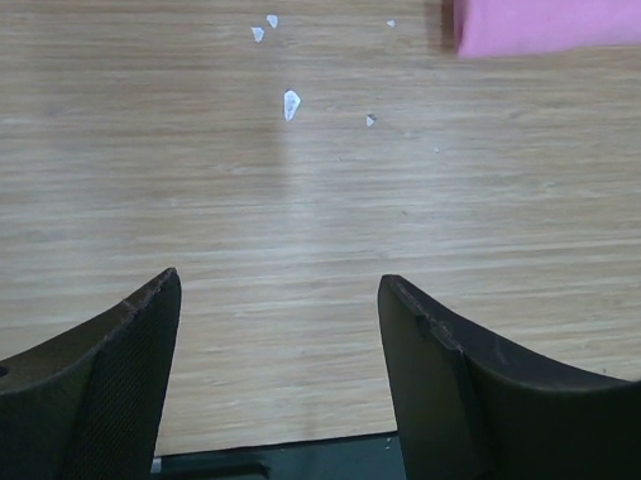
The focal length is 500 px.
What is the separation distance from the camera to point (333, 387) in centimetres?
33.3

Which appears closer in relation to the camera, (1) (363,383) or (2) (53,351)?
(2) (53,351)

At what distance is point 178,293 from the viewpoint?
0.486ft

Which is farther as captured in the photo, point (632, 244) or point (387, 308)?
point (632, 244)

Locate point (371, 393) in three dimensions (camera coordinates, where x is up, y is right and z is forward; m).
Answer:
(-0.103, 0.034, 0.340)

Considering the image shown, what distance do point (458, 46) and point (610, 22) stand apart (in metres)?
0.083

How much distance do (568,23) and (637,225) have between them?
0.496 ft

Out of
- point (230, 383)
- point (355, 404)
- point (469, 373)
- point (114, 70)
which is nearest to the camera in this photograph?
point (469, 373)

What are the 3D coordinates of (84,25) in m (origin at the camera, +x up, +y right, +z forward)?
(0.109, -0.121, 0.241)

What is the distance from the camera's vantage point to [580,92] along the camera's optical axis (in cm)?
30.6

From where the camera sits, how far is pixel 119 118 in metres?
0.258

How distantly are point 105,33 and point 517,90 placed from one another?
23.4cm

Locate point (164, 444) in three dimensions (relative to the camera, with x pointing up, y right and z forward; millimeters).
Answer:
(-133, -101, 321)

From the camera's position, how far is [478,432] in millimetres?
77

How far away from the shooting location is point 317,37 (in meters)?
0.266

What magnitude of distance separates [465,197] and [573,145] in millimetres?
76

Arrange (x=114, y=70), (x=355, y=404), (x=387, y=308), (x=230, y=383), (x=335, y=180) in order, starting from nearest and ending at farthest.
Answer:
(x=387, y=308) < (x=114, y=70) < (x=335, y=180) < (x=230, y=383) < (x=355, y=404)

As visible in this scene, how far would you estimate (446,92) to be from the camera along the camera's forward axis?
28.9 centimetres

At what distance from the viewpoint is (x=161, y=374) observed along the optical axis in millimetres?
123

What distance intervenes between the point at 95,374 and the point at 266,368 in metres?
0.246

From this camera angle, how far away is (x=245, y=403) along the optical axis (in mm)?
324

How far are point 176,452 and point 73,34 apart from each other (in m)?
0.260
